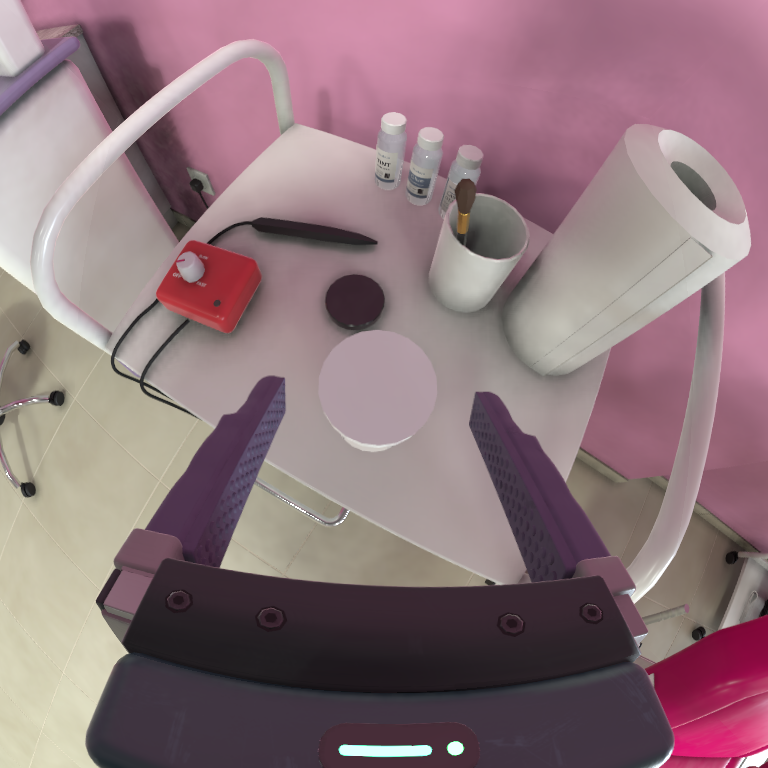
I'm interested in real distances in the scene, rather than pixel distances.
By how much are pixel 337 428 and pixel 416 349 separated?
7.3cm

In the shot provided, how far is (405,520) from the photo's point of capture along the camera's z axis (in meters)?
0.32

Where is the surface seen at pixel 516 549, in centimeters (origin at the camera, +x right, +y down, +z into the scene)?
(11.9, 14.8, 31.7)

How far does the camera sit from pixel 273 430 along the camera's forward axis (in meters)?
0.14

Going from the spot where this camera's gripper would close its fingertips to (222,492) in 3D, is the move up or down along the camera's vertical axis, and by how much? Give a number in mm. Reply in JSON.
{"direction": "down", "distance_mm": 20}

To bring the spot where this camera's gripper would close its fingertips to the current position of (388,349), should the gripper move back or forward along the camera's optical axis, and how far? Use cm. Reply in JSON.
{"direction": "forward", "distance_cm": 9.0}

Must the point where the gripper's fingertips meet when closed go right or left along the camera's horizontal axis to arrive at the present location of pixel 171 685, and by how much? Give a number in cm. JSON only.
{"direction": "left", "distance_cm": 2.6}

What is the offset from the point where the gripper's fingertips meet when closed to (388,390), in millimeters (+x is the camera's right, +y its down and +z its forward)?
(5, -3, 83)

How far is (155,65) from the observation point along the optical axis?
52.1 cm

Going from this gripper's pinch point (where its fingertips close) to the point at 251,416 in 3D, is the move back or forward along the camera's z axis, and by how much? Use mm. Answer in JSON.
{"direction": "back", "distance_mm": 42}

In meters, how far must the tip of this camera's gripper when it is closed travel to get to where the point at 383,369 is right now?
0.09

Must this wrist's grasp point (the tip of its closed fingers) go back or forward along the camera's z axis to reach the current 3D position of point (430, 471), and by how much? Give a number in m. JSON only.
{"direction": "forward", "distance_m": 0.163}

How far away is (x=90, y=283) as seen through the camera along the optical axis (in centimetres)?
68.0

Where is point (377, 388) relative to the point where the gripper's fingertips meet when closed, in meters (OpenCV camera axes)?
(-0.002, -0.005, 0.083)

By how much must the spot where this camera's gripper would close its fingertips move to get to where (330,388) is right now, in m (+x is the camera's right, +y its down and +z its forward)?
(-0.032, -0.005, 0.081)

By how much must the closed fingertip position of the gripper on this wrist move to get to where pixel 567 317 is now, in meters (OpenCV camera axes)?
(0.139, -0.057, 0.102)

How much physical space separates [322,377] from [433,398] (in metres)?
0.07

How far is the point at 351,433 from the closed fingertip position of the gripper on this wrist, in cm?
8.0

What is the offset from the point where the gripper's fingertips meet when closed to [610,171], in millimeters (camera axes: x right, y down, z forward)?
(133, -131, 10)

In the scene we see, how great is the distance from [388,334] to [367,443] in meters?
0.07
